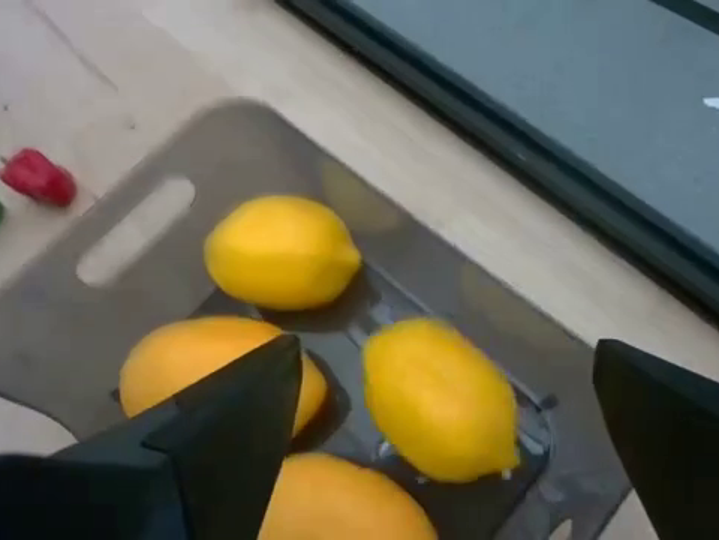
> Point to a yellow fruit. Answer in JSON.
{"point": [438, 396]}
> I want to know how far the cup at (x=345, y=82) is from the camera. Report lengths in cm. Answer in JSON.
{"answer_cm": null}
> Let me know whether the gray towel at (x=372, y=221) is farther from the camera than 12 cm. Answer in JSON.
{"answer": null}
